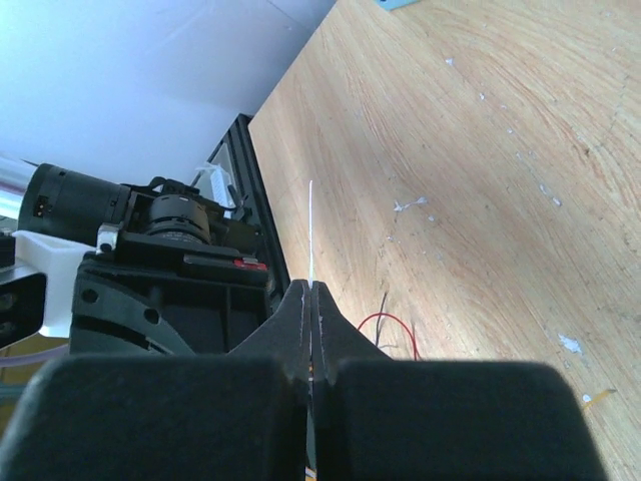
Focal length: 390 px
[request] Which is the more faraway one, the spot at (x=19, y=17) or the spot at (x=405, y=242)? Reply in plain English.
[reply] My answer is the spot at (x=19, y=17).
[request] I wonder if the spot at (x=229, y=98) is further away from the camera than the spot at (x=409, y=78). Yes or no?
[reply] Yes.
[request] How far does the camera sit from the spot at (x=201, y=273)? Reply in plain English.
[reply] Somewhere near 0.223 m.
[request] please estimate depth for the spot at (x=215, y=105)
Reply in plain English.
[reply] The camera is 0.762 m from the spot at (x=215, y=105).
